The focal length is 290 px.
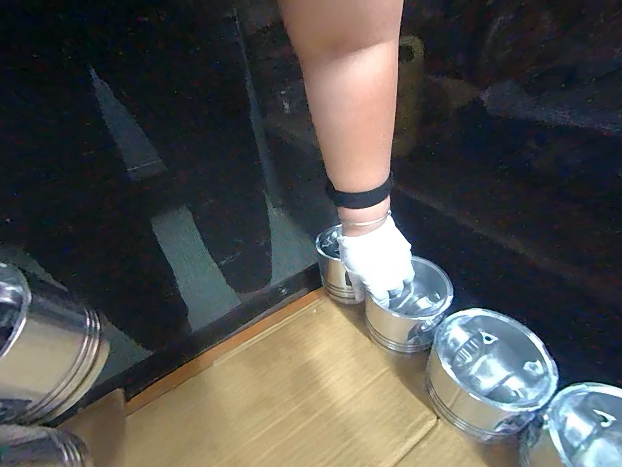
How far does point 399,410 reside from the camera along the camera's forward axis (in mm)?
371

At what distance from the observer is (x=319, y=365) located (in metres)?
0.426

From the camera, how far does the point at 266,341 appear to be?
1.555 feet

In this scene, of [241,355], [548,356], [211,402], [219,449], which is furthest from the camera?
[241,355]

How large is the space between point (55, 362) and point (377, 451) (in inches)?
13.54

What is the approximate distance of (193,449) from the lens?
1.180 ft

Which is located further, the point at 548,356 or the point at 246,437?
the point at 246,437

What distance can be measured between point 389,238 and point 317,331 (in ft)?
0.646

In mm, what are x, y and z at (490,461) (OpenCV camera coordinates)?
(197, 251, 319)

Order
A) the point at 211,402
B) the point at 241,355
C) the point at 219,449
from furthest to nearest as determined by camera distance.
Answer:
1. the point at 241,355
2. the point at 211,402
3. the point at 219,449

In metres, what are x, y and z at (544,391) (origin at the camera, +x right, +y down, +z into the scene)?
(0.225, 0.152, 0.279)

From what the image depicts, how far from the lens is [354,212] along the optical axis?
0.354 meters

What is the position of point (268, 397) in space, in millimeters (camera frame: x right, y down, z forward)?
(-59, 226, 400)

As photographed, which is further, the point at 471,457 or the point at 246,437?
the point at 246,437

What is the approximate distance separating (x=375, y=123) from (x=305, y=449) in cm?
37.7

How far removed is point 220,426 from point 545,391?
370 mm

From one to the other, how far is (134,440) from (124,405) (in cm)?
6.1

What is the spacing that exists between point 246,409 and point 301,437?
82 millimetres

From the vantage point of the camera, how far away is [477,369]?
0.365m

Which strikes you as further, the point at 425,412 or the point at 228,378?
the point at 228,378

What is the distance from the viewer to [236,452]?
353 millimetres

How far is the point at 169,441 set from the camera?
368 mm

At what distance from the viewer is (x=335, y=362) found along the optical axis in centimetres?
42.7
